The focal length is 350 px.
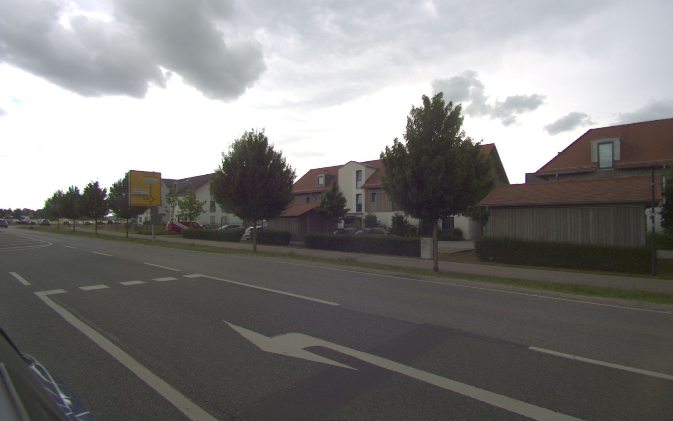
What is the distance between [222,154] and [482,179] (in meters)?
14.3

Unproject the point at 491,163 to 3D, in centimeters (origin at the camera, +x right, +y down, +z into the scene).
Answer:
(597, -167, 1304)

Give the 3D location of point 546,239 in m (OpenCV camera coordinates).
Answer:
(10.26, 1.38, 16.70)

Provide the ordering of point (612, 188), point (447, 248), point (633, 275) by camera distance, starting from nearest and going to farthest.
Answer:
1. point (633, 275)
2. point (612, 188)
3. point (447, 248)

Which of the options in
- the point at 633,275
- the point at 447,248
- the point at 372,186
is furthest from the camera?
the point at 372,186

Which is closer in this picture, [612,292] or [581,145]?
[612,292]

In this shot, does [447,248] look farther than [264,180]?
Yes

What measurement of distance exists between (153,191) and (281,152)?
1429 cm

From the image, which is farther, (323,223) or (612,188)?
(323,223)

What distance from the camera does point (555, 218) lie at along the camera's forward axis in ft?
54.5

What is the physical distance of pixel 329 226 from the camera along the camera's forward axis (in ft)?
107

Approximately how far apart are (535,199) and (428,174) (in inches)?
347

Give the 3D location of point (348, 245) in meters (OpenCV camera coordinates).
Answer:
(1.20, 2.37, 23.94)

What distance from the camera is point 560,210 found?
16.5 meters

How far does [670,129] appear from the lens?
90.0 feet

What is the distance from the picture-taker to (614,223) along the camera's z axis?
1516 cm

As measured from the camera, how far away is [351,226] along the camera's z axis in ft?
144

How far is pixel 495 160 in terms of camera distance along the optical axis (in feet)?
41.4

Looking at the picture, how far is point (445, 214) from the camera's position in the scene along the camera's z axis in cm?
1310

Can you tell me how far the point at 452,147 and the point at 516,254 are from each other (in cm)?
787

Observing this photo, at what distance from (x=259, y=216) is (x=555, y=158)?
26054 millimetres

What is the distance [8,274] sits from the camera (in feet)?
30.5

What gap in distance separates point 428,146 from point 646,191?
10.6m
